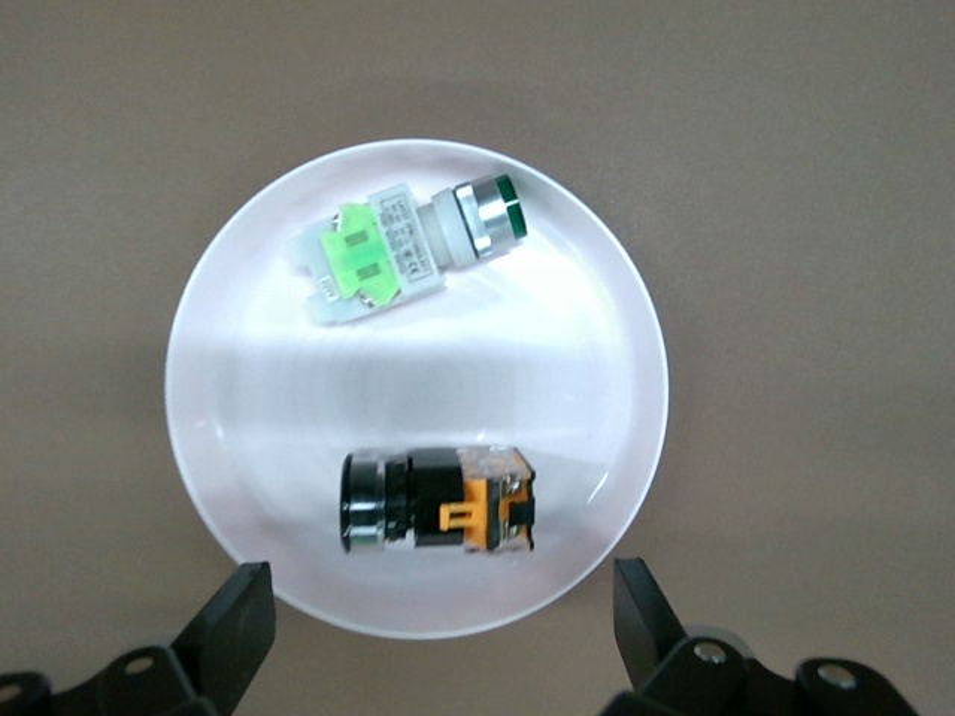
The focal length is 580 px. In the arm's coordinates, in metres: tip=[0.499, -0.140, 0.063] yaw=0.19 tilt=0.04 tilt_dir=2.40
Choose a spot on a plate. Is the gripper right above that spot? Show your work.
Plate: pixel (539, 357)
Where the gripper would land: (450, 528)
Offset right in the picture ≈ 0.033 m
Offset up in the picture ≈ 0.056 m
Picture right, in the arm's axes = (cos(yaw), sin(yaw)) = (cos(0.19), sin(0.19)) = (0.982, 0.189)
Picture up, in the arm's axes = (-sin(yaw), cos(yaw)) = (-0.189, 0.982)
Move = offset right × picture right + offset up × picture up = 0.033 × (0.982, 0.189) + 0.056 × (-0.189, 0.982) = (0.022, 0.061) m
Target = tip + move = (0.499, -0.140) + (0.022, 0.061) = (0.521, -0.079) m
Length of the move = √(0.022² + 0.061²) = 0.065 m
Lined up (within 0.02 m)? 0.065 ≥ 0.02, so no
